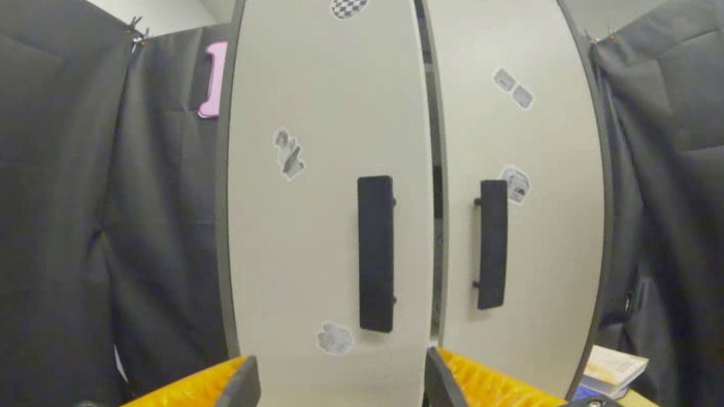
> Depth estimate for the surface at <154, 256>, please. (in metres)
0.835 metres
> What distance is the surface at <544, 206> from the camera at (metres)?
0.350 metres
> What distance is the surface at <332, 122> from the camera at (metres)?
0.330 metres
